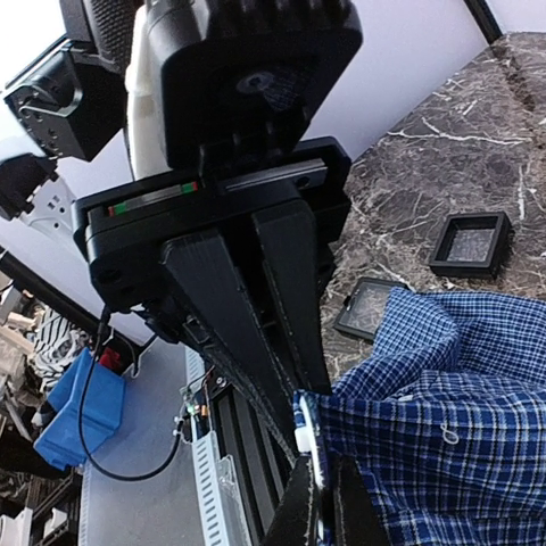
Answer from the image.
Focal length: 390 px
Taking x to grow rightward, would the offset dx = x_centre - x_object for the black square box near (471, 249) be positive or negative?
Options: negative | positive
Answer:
negative
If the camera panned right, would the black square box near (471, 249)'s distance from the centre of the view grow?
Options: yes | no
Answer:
no
